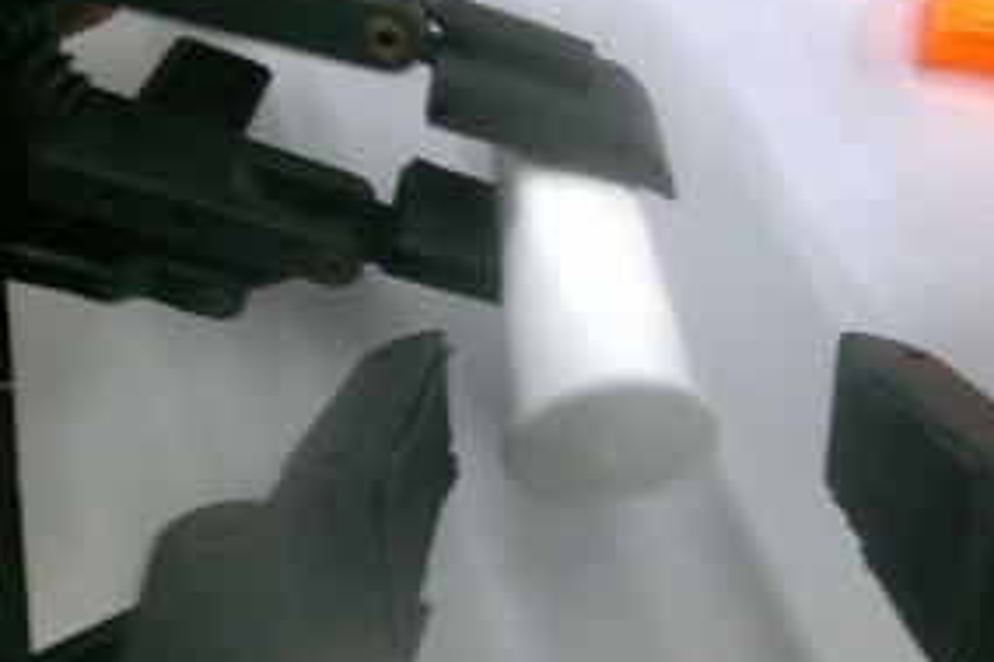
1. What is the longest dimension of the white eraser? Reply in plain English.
Best guess, 0.047 metres.
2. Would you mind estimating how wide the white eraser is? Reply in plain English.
Just about 0.023 metres.
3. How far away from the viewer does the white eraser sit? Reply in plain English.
It's roughly 0.098 metres from the lens.
